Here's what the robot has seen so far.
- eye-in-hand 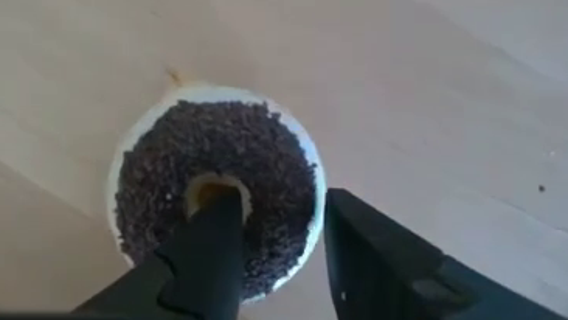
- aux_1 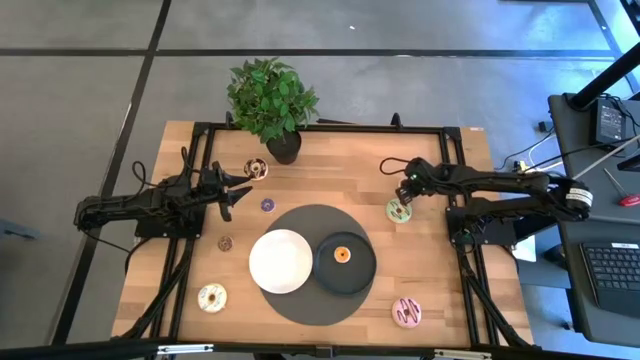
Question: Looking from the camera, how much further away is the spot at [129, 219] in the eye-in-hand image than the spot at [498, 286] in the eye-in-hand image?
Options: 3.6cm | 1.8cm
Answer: 3.6cm

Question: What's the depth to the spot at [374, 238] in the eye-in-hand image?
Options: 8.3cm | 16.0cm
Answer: 8.3cm

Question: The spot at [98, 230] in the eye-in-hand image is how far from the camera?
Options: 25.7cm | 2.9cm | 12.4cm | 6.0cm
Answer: 12.4cm

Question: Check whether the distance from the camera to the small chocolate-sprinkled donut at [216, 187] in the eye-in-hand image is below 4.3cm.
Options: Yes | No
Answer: No

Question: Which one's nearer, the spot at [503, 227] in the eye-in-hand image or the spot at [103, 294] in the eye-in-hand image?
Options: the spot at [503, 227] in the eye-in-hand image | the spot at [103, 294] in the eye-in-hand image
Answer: the spot at [103, 294] in the eye-in-hand image

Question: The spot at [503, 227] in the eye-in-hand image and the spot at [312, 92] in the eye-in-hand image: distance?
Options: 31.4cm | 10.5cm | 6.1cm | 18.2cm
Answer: 6.1cm

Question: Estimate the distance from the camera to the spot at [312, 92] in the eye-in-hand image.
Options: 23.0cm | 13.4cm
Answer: 13.4cm

